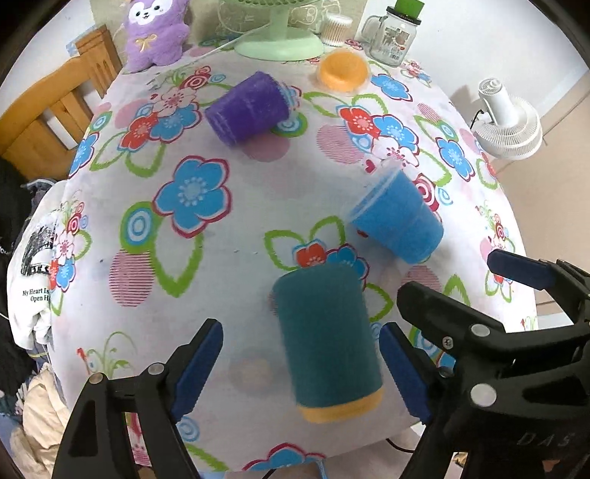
(1) Given the surface at (x=179, y=400) and the surface at (x=280, y=384), return the one farther from the camera. Answer in a sentence.
Solution: The farther one is the surface at (x=280, y=384).
(2) Do you think the surface at (x=127, y=251) or the surface at (x=250, y=436) is closer to the camera? Answer in a sentence.
Solution: The closer one is the surface at (x=250, y=436).
(3) From the camera's point of view, is the surface at (x=279, y=419) or the surface at (x=371, y=358) farther away? Answer in a sentence.
Solution: It's the surface at (x=279, y=419).
(4) camera to the surface at (x=410, y=433) distance pls
Tell me briefly.
Solution: Close to 158 mm.
